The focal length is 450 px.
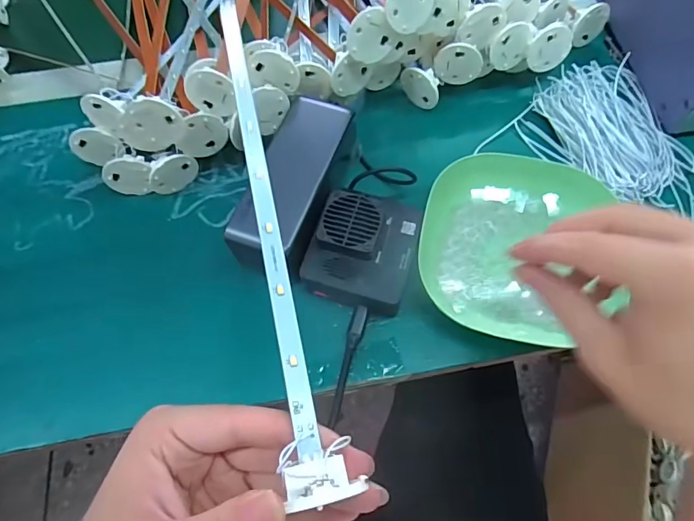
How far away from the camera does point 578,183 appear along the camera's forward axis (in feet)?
1.091

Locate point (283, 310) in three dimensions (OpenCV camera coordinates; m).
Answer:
(-0.028, 0.022, 0.203)

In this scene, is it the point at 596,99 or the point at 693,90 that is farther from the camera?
the point at 596,99

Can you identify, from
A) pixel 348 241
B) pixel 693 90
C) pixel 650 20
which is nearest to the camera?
pixel 348 241

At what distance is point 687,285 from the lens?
0.160 m

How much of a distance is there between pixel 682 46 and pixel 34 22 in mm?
630

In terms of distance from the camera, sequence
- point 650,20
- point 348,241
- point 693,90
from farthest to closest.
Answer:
point 650,20 > point 693,90 > point 348,241

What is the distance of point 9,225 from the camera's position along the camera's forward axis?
14.44 inches

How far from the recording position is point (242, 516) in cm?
15.8

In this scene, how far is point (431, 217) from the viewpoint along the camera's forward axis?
0.328 m

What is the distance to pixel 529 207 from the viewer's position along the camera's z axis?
1.139 ft

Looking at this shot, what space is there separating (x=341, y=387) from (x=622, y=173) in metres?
0.272

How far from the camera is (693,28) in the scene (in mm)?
325

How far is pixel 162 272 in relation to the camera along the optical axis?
1.269ft

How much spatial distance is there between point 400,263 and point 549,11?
28.9cm

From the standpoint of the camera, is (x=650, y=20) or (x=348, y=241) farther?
(x=650, y=20)

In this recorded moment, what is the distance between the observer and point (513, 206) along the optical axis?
13.70 inches

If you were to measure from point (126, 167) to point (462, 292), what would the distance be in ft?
0.886

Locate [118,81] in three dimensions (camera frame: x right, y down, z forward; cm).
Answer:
(-20.6, -16.2, 41.3)

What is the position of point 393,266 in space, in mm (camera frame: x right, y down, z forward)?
(32, 4, 304)

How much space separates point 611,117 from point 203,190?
0.348m

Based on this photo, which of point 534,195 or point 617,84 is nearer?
point 534,195

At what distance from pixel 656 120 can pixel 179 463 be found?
427 mm
